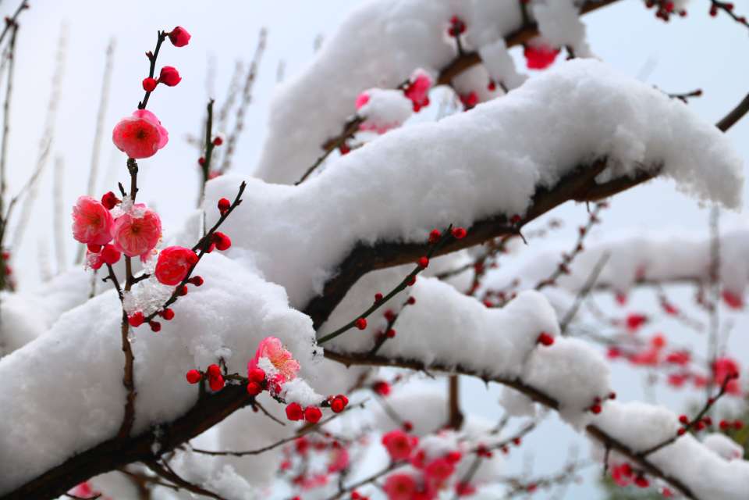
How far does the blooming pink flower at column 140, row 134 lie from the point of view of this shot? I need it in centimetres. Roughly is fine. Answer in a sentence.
Looking through the camera, the blooming pink flower at column 140, row 134 is about 33 cm away.
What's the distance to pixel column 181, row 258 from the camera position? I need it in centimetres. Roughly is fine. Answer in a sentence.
Pixel column 181, row 258 has a depth from the camera of 34 cm.
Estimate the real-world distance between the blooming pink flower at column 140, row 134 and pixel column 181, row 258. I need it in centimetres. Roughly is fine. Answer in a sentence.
The distance separating the blooming pink flower at column 140, row 134 and pixel column 181, row 258 is roughly 6 cm.
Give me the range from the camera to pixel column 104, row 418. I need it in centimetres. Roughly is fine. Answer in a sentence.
From the lens, pixel column 104, row 418 is about 41 cm away.
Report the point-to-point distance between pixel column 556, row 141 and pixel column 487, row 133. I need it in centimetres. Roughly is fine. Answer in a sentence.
A straight line from pixel column 556, row 141 to pixel column 487, row 133 would be 4 cm long.
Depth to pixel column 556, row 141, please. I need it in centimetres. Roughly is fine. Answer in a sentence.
Pixel column 556, row 141 appears at a camera distance of 47 cm.
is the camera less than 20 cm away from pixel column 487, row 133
no
